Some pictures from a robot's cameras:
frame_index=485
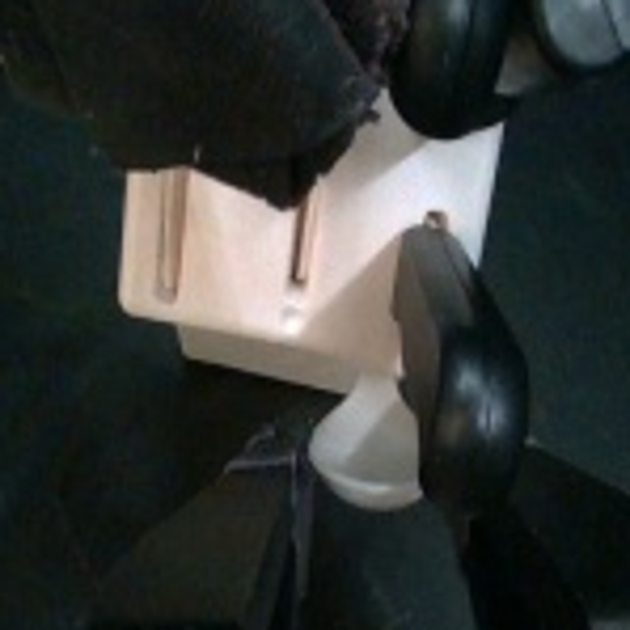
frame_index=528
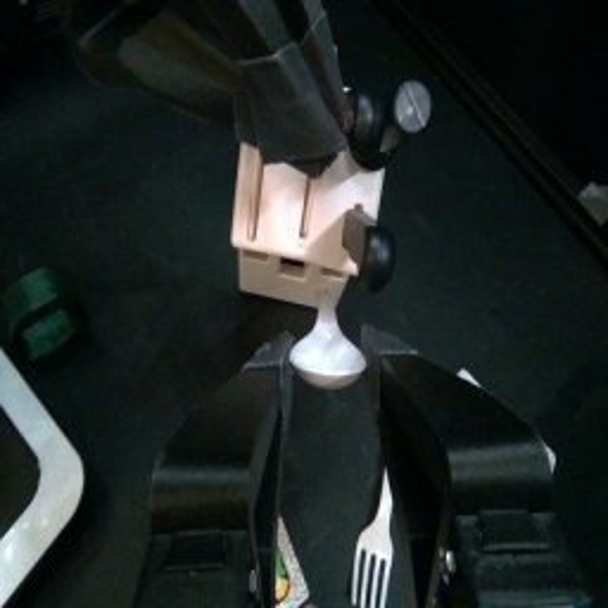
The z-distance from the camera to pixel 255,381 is ten centimetres.
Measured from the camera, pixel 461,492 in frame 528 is seven centimetres away.
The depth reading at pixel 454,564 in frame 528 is seven centimetres.
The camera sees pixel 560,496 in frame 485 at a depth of nine centimetres.
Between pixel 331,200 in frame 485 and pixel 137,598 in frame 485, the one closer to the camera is pixel 137,598 in frame 485.
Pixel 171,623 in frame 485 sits seven centimetres from the camera.
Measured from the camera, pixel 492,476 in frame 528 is seven centimetres away.
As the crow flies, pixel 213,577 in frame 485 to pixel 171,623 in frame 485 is one centimetre.
